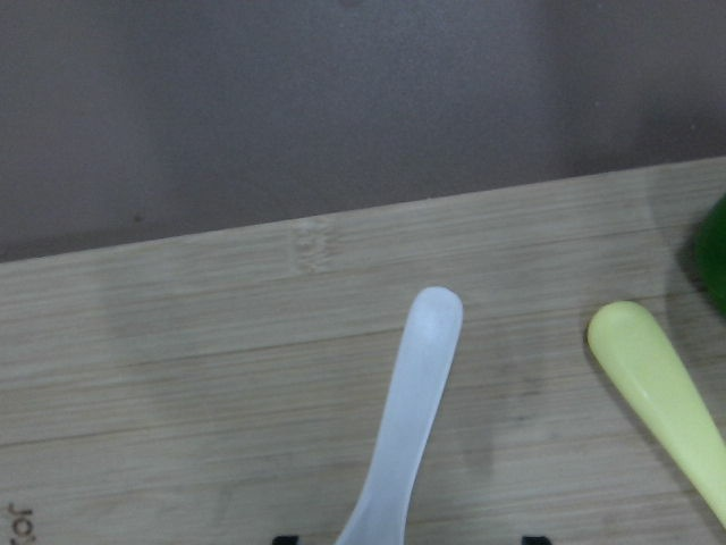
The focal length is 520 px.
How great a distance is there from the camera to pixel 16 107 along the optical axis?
19.4 cm

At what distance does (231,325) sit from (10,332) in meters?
0.08

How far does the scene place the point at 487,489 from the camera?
0.588 feet

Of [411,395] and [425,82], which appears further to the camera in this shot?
[425,82]

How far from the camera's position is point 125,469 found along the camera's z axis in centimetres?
18.4

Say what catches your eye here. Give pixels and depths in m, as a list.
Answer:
- yellow spoon (658,386): 0.166 m

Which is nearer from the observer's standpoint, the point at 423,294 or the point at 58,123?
the point at 423,294

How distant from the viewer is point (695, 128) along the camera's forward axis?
0.18m

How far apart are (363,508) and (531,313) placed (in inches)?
3.28

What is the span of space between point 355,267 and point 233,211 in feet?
0.17

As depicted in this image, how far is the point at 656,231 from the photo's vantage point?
171 millimetres

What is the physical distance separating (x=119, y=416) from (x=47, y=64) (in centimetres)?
13.1

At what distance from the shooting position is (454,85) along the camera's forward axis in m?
0.19

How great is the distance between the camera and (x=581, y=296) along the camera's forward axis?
0.17 meters

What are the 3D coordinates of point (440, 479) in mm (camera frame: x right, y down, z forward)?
(26, 71, 180)

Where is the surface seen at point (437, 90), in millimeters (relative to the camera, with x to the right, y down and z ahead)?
(26, -64, 187)

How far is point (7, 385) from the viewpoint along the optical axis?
185 mm
